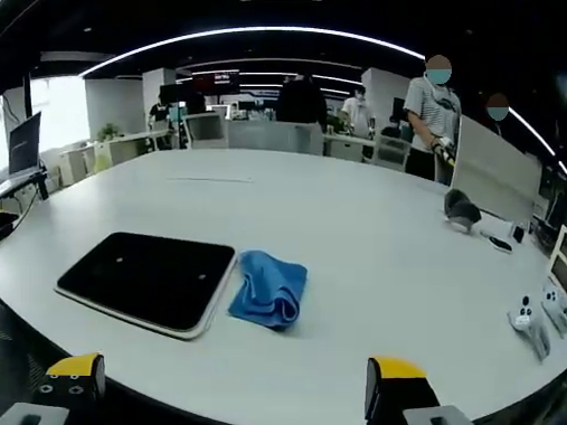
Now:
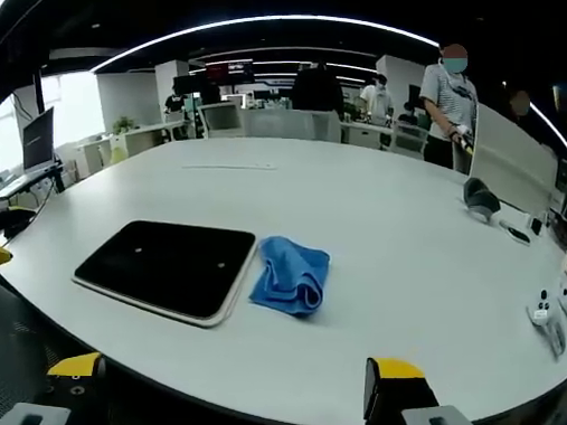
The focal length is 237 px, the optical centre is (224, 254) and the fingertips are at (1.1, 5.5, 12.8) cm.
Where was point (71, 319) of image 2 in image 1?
[54, 329]
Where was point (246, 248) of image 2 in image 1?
[226, 261]
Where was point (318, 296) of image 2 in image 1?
[294, 310]
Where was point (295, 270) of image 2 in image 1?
[273, 284]
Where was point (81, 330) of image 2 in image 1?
[63, 340]
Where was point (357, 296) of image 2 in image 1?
[334, 309]
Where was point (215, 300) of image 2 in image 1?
[195, 312]
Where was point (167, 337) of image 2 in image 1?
[147, 349]
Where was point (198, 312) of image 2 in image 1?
[178, 324]
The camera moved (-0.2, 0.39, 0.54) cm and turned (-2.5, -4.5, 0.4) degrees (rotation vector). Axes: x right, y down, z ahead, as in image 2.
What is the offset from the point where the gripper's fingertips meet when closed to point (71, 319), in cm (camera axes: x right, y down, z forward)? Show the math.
Same point in image 1: (54, 329)
Lens distortion: too large to triangulate
Depth: about 22.8 cm
Right of the camera: about -18.0 cm
Down from the camera: about 7.7 cm
Offset = (right, down, depth) - fingertips = (-18.0, 7.7, 22.8) - (1.1, 5.5, 12.8) = (-19.1, 2.2, 10.0) cm
Between the fingers? no
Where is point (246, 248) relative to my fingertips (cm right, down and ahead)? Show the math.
Same point in image 1: (226, 261)
Lens distortion: small
Corrected for the turn = (226, 261) rotated by (2.5, 4.5, -0.4) degrees = (245, 251)
Parallax in y = 251 - 248 = 3 px, too small to triangulate
Depth: about 29.9 cm
Right of the camera = (x - centre x) * depth / focal length = (246 - 224) * 29.9 / 237 = 2.8 cm
Down from the camera = (y - centre y) * depth / focal length = (248 - 254) * 29.9 / 237 = -0.8 cm
Offset = (right, down, depth) - fingertips = (2.8, -0.8, 29.9) - (1.1, 5.5, 12.8) = (1.7, -6.3, 17.1) cm
Between the fingers? no
